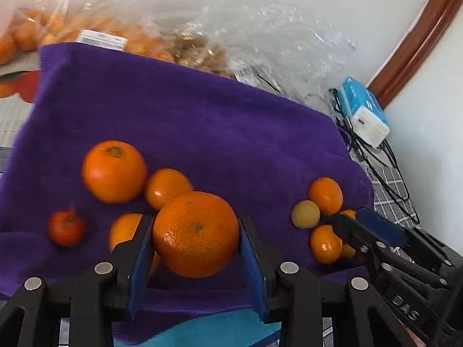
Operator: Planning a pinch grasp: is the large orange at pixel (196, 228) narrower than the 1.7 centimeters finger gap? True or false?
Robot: false
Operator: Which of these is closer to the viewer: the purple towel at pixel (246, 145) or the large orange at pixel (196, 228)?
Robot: large orange
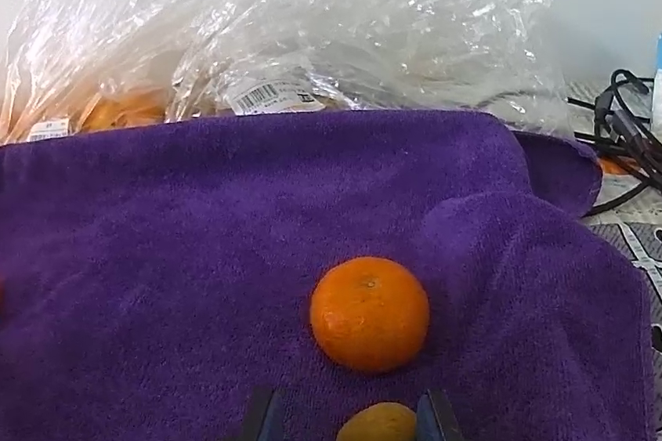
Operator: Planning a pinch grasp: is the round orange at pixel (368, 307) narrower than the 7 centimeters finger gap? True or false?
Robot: true
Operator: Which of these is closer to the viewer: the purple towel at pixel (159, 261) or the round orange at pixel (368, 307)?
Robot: round orange
